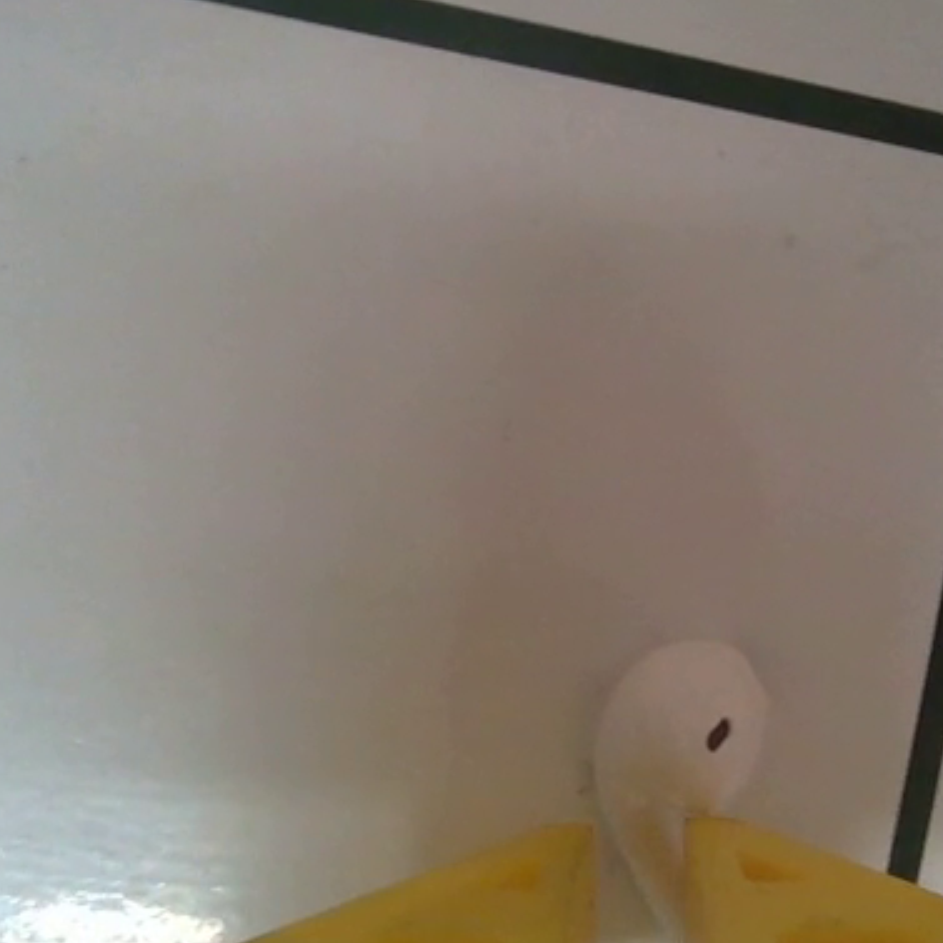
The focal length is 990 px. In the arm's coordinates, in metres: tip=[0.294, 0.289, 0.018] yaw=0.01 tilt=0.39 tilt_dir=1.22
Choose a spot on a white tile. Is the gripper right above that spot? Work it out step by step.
White tile: at (323, 451)
Where the gripper would land: (633, 847)
Offset right in the picture ≈ -0.028 m
Offset up in the picture ≈ 0.040 m
Picture right, in the arm's axes = (cos(yaw), sin(yaw)) = (cos(0.01), sin(0.01)) = (1.000, 0.010)
Picture up, in the arm's axes = (-sin(yaw), cos(yaw)) = (-0.010, 1.000)
Move = offset right × picture right + offset up × picture up = -0.028 × (1.000, 0.010) + 0.040 × (-0.010, 1.000) = (-0.028, 0.040) m
Target = tip + move = (0.294, 0.289) + (-0.028, 0.040) = (0.266, 0.329) m
Distance to move = √((-0.028)² + 0.040²) = 0.049 m
Lined up (within 0.02 m)? 0.049 ≥ 0.02, so no
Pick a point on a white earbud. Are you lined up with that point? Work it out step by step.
White earbud: at (676, 736)
Where the gripper would land: (633, 847)
Offset right in the picture ≈ 0.005 m
Offset up in the picture ≈ 0.011 m
Picture right, in the arm's axes = (cos(yaw), sin(yaw)) = (cos(0.01), sin(0.01)) = (1.000, 0.010)
Picture up, in the arm's axes = (-sin(yaw), cos(yaw)) = (-0.010, 1.000)
Move = offset right × picture right + offset up × picture up = 0.005 × (1.000, 0.010) + 0.011 × (-0.010, 1.000) = (0.005, 0.011) m
Target = tip + move = (0.294, 0.289) + (0.005, 0.011) = (0.299, 0.300) m
Distance to move = √(0.005² + 0.011²) = 0.012 m
Lined up (within 0.02 m)? 0.012 < 0.02, so yes
